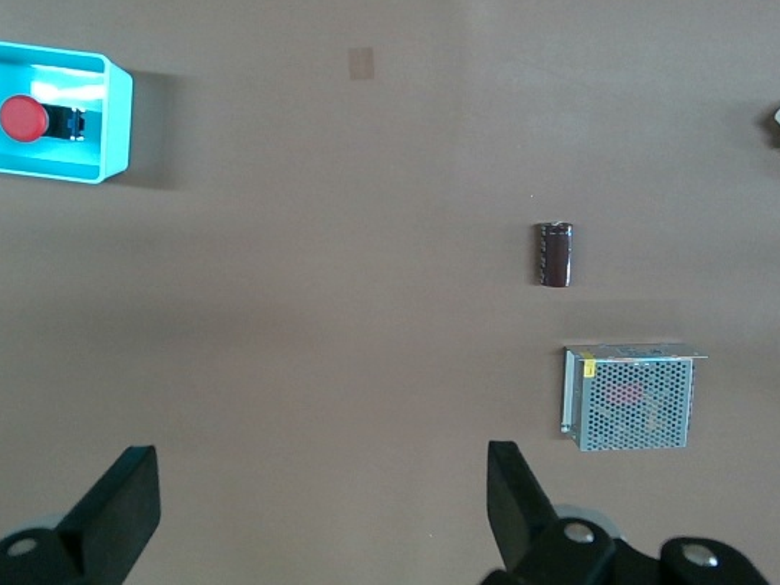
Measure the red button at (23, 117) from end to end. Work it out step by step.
Real size: about 3.7 cm
Opposite edges: (7, 134), (38, 103)
Size in pixels = sqrt((38 - 7)^2 + (134 - 103)^2) = 44 px
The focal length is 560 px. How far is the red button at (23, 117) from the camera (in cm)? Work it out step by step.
Depth = focal length * real size / size in pixels = 560 * 3.7 / 44 = 47.1 cm
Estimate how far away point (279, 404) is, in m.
0.592
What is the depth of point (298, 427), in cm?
59.7
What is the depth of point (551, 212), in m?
0.559
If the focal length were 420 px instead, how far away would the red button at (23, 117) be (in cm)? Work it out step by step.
Depth = focal length * real size / size in pixels = 420 * 3.7 / 44 = 35.3 cm
